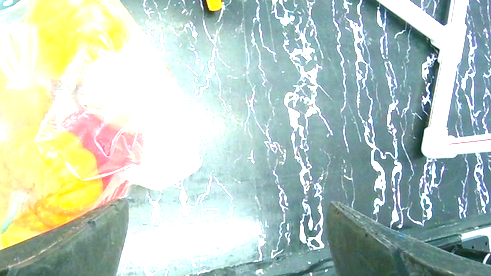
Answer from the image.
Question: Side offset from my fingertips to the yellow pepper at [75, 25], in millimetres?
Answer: Close to 125 mm left.

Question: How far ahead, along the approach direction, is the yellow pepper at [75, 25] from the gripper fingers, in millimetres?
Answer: Roughly 182 mm.

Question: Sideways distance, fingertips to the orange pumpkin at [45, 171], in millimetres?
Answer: 127 mm left, more or less.

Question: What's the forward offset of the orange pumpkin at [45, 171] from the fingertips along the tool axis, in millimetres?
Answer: 63 mm.

